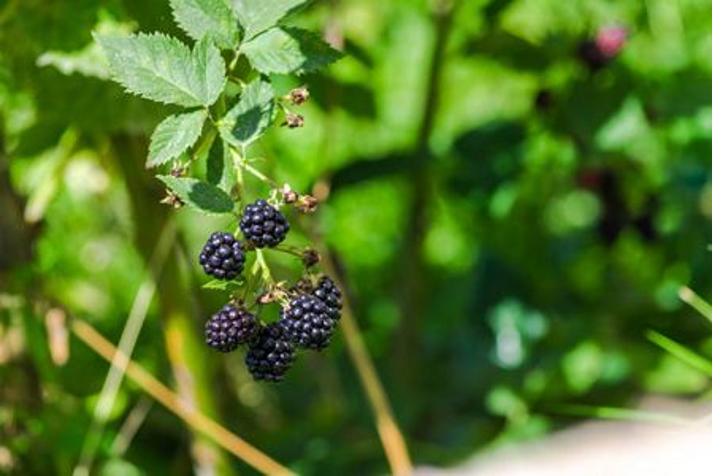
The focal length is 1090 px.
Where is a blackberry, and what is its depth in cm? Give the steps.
Pixel: (270, 354)
Endpoints: (264, 380), (278, 322)
Apparent size = sqrt((278 - 264)**2 + (380 - 322)**2) = 60 px
True size ~ 2.1 cm
Depth = focal length * true size / apparent size = 1090 * 2.1 / 60 = 38.1 cm
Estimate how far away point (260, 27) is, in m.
0.41
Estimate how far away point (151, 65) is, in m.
0.38
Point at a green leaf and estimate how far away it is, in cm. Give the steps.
Pixel: (165, 69)
Endpoints: (94, 37), (224, 83)
Apparent size = sqrt((224 - 94)**2 + (83 - 37)**2) = 138 px
True size ~ 4.9 cm
Depth = focal length * true size / apparent size = 1090 * 4.9 / 138 = 38.7 cm
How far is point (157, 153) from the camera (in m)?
0.38
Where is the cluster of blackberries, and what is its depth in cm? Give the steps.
Pixel: (292, 318)
Endpoints: (244, 208), (290, 365)
Apparent size = sqrt((290 - 244)**2 + (365 - 208)**2) = 164 px
True size ~ 5.7 cm
Depth = focal length * true size / apparent size = 1090 * 5.7 / 164 = 37.9 cm
